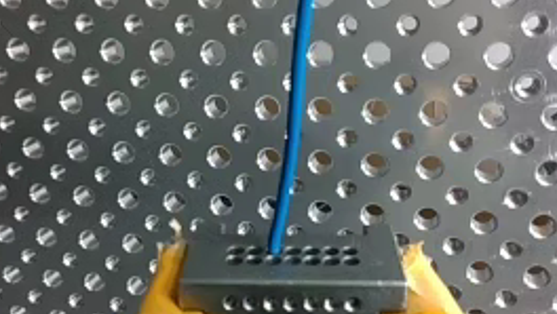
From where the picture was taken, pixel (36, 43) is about 0.250 m away.
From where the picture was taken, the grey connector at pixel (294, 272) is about 0.117 m away.
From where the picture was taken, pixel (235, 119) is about 0.241 m away.
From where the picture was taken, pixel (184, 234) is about 0.259 m away.
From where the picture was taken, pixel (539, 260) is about 0.231 m away.
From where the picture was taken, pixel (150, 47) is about 0.240 m away.
